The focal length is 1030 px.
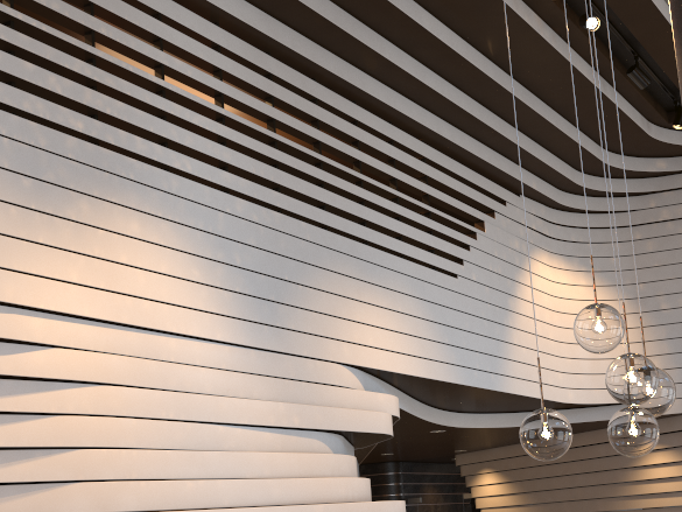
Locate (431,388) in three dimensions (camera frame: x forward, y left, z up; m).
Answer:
(9.72, -0.87, -1.27)

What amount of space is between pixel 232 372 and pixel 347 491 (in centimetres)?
114

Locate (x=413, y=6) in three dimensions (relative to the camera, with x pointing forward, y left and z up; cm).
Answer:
(841, -58, 198)

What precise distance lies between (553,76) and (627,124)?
172 cm

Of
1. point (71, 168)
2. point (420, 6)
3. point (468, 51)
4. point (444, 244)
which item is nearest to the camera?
point (71, 168)

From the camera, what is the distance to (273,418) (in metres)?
6.91

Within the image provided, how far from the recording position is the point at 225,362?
672cm

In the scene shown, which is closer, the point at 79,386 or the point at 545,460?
the point at 545,460

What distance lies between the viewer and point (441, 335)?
934 cm

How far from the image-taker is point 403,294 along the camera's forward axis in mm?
8891

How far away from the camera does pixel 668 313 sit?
12.2 metres

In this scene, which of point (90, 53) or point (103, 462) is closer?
point (103, 462)

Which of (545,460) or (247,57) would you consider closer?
(545,460)

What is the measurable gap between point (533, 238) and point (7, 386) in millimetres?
7535

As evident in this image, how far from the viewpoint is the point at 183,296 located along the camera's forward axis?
6480 mm

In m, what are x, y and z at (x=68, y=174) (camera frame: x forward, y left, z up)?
(5.88, 1.52, 0.45)

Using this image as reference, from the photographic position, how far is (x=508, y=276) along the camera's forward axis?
10.9 metres

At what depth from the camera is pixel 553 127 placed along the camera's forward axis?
35.4 feet

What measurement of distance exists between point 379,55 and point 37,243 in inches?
152

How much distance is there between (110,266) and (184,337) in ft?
2.37

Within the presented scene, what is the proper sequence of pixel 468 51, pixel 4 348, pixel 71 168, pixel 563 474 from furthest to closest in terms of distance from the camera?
pixel 563 474 > pixel 468 51 > pixel 71 168 > pixel 4 348

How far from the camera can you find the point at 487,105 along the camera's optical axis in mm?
10132

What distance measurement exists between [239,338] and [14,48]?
2266 millimetres
